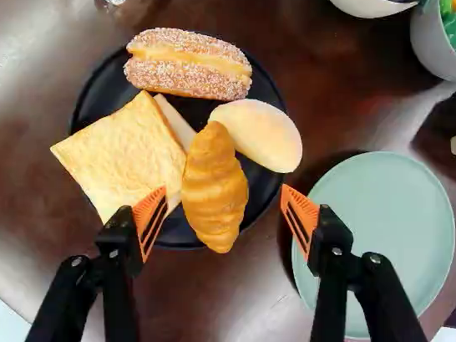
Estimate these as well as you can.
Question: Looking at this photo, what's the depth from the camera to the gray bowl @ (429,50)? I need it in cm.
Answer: 25.9 cm, roughly.

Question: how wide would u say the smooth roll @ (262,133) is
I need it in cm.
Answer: About 5.9 cm, judging by the image.

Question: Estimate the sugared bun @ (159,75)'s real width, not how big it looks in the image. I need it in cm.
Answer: My estimate is 6.3 cm.

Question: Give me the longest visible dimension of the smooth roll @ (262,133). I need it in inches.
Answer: Somewhere around 4.3 in.

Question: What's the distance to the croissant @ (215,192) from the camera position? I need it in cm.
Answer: Somewhere near 18.1 cm.

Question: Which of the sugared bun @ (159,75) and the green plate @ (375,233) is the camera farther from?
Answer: The green plate is farther.

